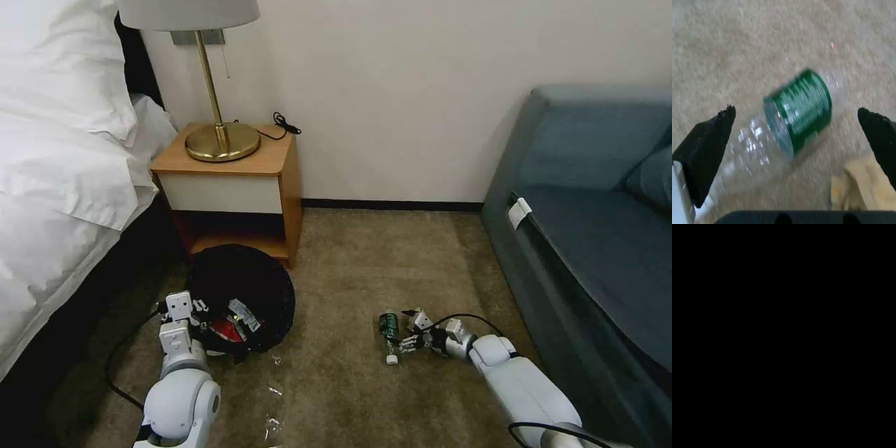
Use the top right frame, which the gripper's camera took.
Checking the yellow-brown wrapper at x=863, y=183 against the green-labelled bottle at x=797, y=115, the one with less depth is the green-labelled bottle.
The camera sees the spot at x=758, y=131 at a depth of 19.1cm.
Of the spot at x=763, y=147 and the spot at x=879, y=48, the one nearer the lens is the spot at x=763, y=147.
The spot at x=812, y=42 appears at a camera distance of 28.3cm.
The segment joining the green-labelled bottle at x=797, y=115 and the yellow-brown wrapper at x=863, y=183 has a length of 10.1cm.
